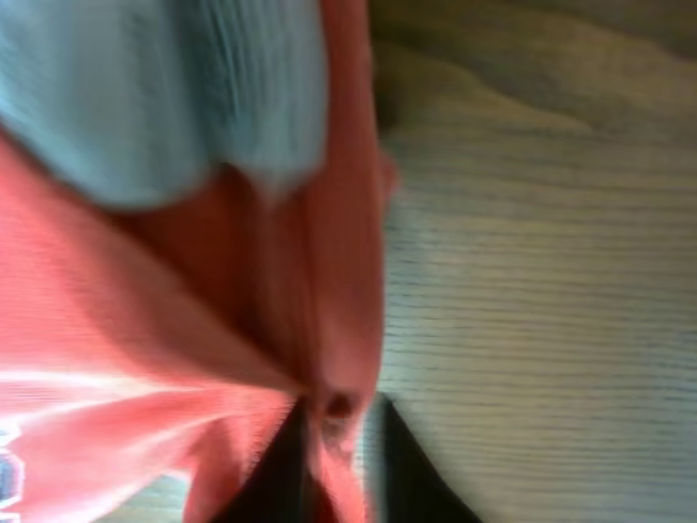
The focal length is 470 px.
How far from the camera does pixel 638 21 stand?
0.110 metres

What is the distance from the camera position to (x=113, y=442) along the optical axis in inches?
6.01

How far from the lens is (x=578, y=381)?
16.6 cm

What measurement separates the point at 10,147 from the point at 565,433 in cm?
19.9

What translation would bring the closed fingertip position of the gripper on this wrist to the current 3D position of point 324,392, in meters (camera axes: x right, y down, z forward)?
(-0.005, 0.002, 0.034)

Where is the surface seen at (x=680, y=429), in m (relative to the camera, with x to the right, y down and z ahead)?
(0.128, 0.065, 0.182)

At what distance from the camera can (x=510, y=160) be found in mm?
125

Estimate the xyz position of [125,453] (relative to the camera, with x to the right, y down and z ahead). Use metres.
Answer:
(-0.074, 0.064, 0.155)

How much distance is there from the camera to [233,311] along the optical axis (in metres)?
0.130

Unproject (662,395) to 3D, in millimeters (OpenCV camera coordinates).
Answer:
(115, 49, 172)

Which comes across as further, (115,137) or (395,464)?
(115,137)

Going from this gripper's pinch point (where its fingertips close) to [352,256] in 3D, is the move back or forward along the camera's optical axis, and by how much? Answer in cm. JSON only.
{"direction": "forward", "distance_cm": 3.1}

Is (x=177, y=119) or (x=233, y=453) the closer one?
(x=177, y=119)

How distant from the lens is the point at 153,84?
10.4 cm

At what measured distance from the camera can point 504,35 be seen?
11.0 centimetres

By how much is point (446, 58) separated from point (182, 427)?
13.2 centimetres

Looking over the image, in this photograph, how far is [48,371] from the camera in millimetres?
135

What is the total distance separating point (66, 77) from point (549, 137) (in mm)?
116

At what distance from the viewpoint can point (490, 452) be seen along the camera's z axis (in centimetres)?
18.2

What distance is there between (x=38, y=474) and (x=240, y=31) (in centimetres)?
16.0

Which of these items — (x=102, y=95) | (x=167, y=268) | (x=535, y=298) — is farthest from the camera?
(x=535, y=298)

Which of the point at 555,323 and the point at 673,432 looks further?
the point at 673,432

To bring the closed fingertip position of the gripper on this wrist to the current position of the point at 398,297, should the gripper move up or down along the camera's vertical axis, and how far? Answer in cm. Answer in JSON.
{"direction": "up", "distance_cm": 2.4}

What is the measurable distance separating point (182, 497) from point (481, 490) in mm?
119

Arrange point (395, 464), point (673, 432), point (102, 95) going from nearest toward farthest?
point (395, 464), point (102, 95), point (673, 432)

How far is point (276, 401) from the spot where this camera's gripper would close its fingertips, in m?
0.045
